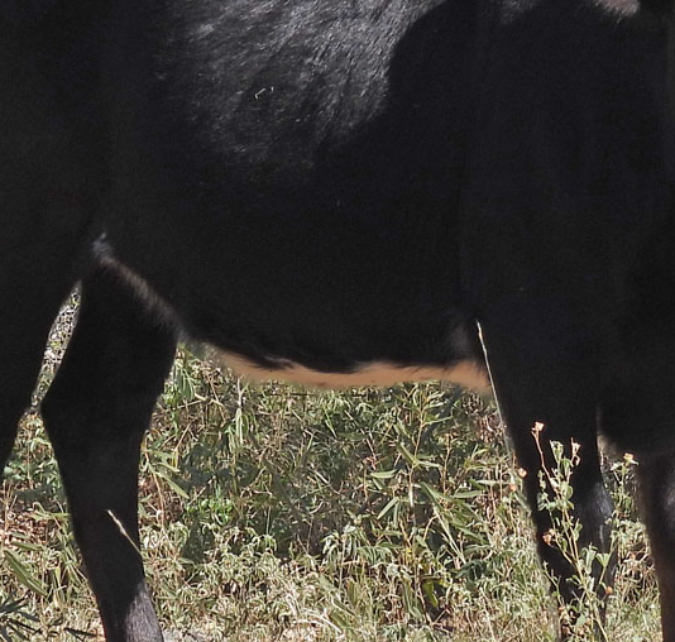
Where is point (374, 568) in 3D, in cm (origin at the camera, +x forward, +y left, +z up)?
(965, -11, -72)

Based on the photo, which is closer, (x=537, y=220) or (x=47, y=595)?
(x=537, y=220)

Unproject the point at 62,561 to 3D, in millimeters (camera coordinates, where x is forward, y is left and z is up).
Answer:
(10061, 836, -732)

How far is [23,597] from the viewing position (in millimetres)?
9140

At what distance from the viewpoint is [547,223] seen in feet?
22.8

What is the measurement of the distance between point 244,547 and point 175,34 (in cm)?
256

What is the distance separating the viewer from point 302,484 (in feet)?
34.4

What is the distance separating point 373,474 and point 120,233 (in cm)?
204

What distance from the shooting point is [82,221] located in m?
8.17

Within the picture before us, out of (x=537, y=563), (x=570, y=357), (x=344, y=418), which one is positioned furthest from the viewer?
(x=344, y=418)

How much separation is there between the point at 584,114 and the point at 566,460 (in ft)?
2.61

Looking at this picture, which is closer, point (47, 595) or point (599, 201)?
point (599, 201)

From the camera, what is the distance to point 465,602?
9.31 metres

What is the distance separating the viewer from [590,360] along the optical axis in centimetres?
695

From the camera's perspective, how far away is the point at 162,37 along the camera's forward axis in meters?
7.96

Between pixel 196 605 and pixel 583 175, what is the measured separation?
314cm

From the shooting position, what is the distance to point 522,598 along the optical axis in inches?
334

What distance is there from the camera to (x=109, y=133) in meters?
8.06

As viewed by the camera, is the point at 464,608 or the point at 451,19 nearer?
the point at 451,19

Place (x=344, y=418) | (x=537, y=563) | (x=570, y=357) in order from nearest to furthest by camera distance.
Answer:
(x=570, y=357), (x=537, y=563), (x=344, y=418)

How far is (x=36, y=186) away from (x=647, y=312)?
1.83 meters

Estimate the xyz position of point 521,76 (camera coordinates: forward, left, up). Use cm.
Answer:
(717, -40, 53)

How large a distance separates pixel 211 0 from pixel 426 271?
39.2 inches
